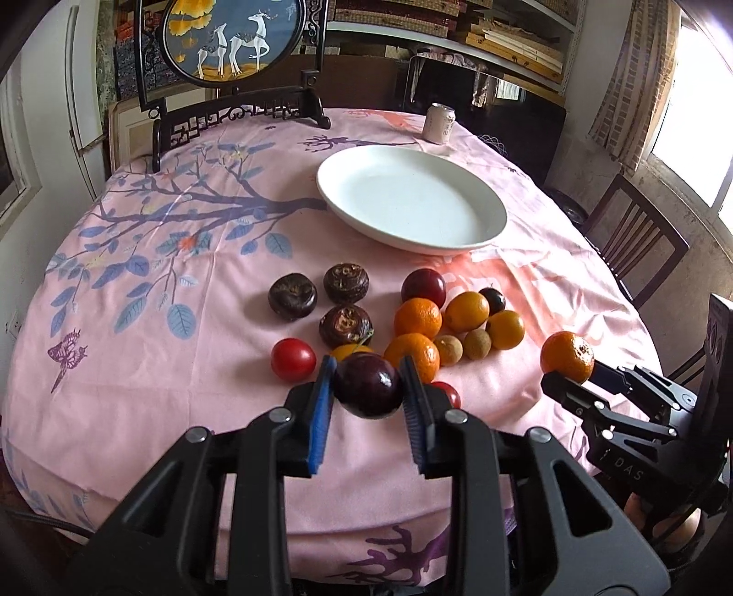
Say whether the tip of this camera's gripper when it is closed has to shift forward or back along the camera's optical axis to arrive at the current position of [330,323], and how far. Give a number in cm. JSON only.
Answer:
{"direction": "forward", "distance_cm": 8.1}

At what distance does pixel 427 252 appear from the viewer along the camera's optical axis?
0.276 m

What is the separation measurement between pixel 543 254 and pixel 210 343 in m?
0.412

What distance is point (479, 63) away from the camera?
1052 millimetres

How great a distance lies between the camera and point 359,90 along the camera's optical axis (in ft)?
3.409

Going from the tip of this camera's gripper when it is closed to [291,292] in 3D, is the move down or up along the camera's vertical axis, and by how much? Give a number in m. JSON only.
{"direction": "up", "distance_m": 0.034}

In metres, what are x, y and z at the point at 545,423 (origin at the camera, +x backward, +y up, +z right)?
(-0.179, -0.109, 0.147)

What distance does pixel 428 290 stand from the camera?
9.14 inches

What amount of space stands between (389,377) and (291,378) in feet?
0.335

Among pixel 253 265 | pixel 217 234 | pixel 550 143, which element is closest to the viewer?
pixel 253 265

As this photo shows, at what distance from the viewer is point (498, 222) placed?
1.074ft

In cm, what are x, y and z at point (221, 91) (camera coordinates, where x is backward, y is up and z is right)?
(-89.7, 88.9, -64.4)

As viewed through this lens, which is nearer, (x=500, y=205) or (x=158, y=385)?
(x=158, y=385)

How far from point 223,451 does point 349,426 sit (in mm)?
128

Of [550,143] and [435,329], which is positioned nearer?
[435,329]

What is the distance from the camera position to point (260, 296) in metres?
0.239

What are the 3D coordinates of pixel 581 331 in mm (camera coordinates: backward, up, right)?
(-254, -47, 249)

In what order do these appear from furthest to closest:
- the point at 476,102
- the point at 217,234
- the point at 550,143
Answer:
1. the point at 550,143
2. the point at 476,102
3. the point at 217,234

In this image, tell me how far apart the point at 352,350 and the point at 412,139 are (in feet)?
1.775

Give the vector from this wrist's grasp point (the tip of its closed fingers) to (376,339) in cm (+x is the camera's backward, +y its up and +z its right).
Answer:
(-9.7, -0.5, 0.9)

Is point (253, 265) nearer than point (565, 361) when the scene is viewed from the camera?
No

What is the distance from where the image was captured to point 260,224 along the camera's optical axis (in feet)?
0.990

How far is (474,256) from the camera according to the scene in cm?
31.6

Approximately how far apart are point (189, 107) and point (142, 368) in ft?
1.686

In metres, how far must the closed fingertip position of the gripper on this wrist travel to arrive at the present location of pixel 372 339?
0.097

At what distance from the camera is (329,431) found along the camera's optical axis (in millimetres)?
172

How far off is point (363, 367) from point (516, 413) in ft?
0.537
